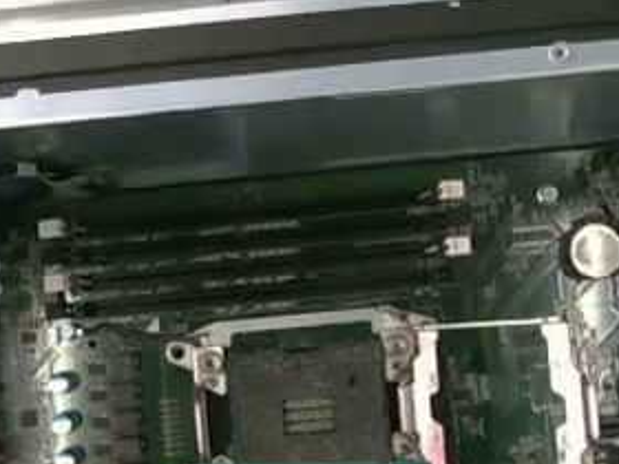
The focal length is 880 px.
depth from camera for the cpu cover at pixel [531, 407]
roughly 33.3 centimeters
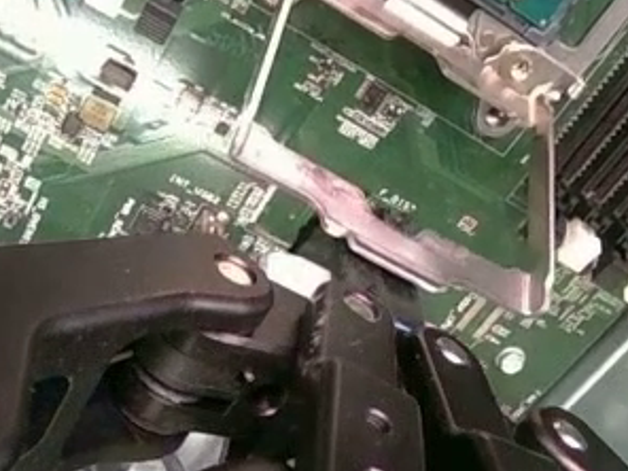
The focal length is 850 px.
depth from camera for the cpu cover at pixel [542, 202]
roughly 18.9 centimeters
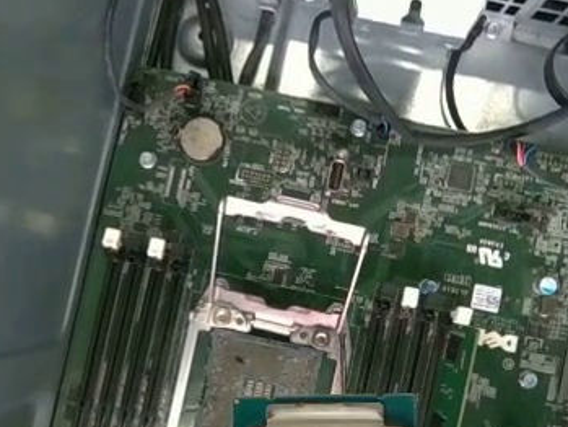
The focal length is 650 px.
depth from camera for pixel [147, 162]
roughly 30.7 centimeters
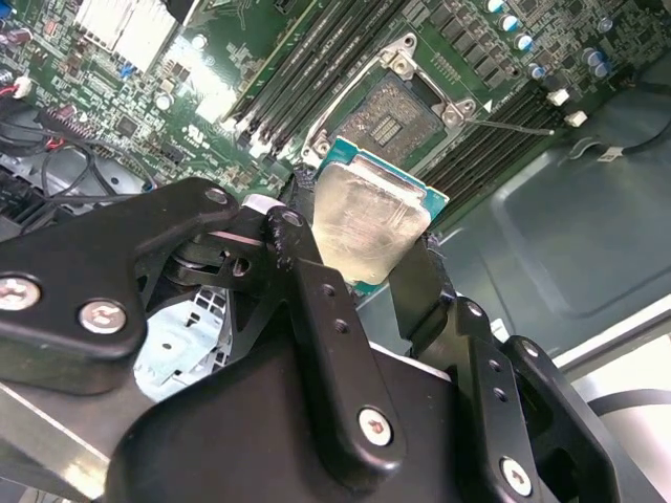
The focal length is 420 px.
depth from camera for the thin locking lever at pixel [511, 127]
roughly 26.9 centimeters
